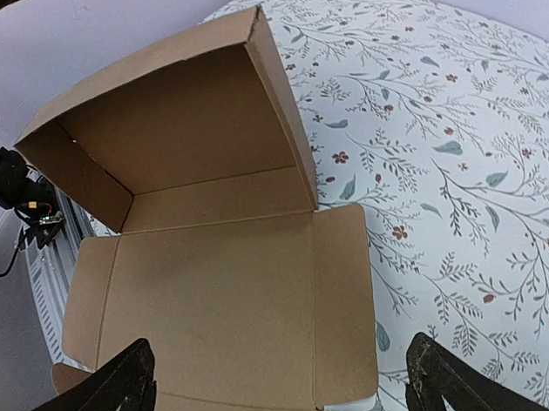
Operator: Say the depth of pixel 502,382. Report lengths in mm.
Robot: ~160 millimeters
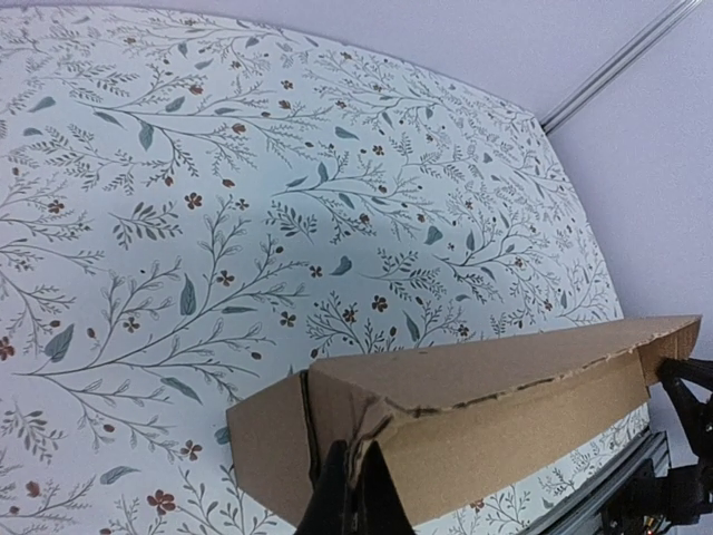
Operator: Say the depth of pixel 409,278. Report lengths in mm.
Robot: ~391 millimeters
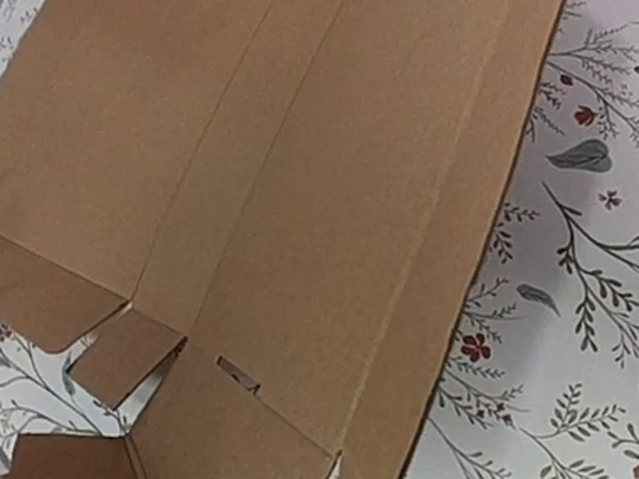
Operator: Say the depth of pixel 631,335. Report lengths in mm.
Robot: ~241 millimeters
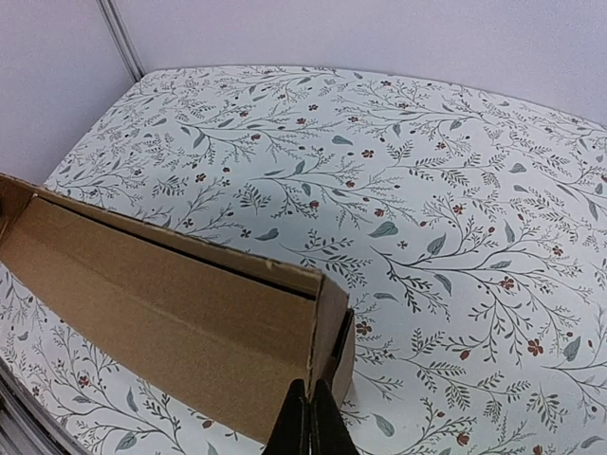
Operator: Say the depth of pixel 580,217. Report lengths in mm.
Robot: ~320 millimeters
